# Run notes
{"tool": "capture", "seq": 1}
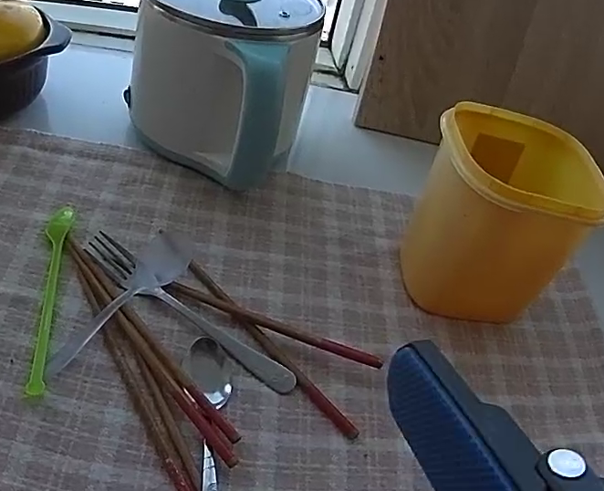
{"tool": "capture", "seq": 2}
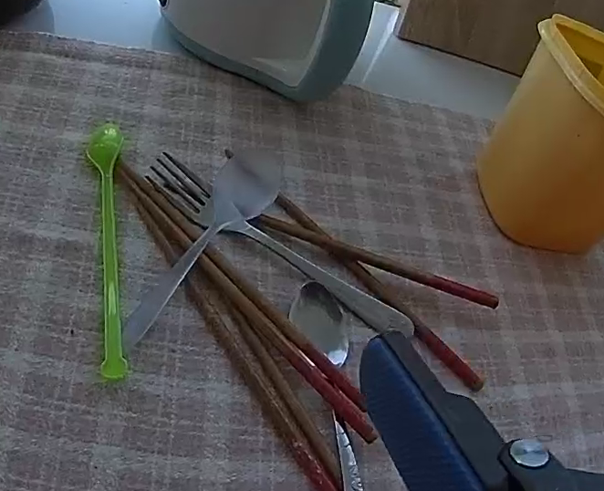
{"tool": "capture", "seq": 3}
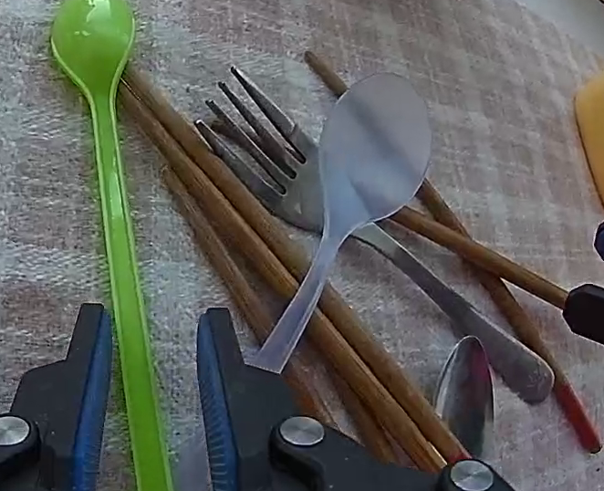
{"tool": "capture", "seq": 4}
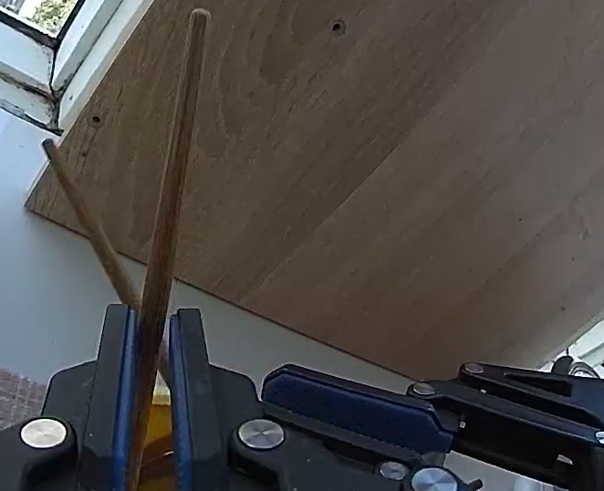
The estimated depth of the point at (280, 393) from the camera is 0.168m.
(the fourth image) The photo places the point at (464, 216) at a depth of 0.406m.
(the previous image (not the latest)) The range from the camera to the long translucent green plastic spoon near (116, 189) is 0.135m.
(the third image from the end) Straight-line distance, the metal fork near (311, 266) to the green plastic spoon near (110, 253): 0.112m.
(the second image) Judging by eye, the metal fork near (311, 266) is 0.322m from the camera.
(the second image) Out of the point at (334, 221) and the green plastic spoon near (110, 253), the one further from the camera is the point at (334, 221).
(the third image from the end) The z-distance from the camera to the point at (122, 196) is 0.311m.
